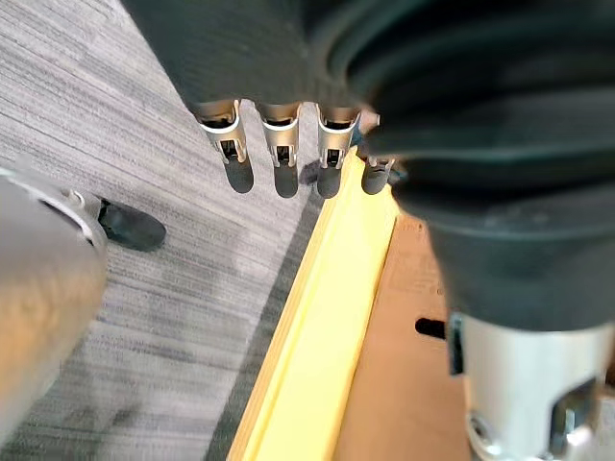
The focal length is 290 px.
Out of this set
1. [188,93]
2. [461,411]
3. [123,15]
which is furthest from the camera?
[123,15]

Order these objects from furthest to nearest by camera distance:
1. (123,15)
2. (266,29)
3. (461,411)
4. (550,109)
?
(123,15) > (461,411) > (266,29) > (550,109)

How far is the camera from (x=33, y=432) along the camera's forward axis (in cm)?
43.7

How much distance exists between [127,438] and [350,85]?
2.189 ft

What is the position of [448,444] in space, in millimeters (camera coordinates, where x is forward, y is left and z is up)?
(367, -167, -255)

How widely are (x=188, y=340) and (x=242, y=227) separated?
25.0 centimetres

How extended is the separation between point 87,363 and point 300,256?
17.42 inches

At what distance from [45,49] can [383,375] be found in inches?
30.60

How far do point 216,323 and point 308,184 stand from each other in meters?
0.39

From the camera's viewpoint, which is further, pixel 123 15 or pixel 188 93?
pixel 123 15

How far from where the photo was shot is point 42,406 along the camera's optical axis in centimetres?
44.6

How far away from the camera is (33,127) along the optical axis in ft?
1.51

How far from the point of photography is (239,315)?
0.62m

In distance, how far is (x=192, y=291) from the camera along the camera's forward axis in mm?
575

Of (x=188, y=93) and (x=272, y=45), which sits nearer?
(x=272, y=45)

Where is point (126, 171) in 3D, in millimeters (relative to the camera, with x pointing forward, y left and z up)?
(526, 343, 127)

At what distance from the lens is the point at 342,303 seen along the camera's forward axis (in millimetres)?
520

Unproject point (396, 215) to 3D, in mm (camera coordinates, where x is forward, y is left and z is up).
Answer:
(599, -167, 53)

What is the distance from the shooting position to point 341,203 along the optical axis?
0.53 metres

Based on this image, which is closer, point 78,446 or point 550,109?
point 550,109

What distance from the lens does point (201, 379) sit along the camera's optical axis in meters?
0.58

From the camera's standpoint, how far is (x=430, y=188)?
2.36 inches
